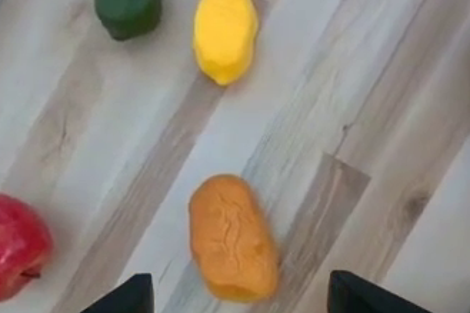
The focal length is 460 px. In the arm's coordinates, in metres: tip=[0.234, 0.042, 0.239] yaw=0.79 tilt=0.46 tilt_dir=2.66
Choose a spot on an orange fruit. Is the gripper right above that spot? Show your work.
Orange fruit: pixel (232, 237)
Going straight down, the gripper lands at: (258, 268)
Gap right in the picture: about -0.017 m
Gap up in the picture: about 0.021 m
Picture right, in the arm's axes = (cos(yaw), sin(yaw)) = (cos(0.79), sin(0.79)) = (0.704, 0.710)
Picture up, in the arm's axes = (-sin(yaw), cos(yaw)) = (-0.710, 0.704)
Move = gap right * picture right + gap up * picture up = -0.017 * (0.704, 0.710) + 0.021 * (-0.710, 0.704) = (-0.027, 0.003) m
New position = tip + move = (0.234, 0.042) + (-0.027, 0.003) = (0.207, 0.045) m
Distance to move = sqrt((-0.027)^2 + 0.003^2) = 0.027 m
Lined up (within 0.02 m)? 0.027 >= 0.02, so no
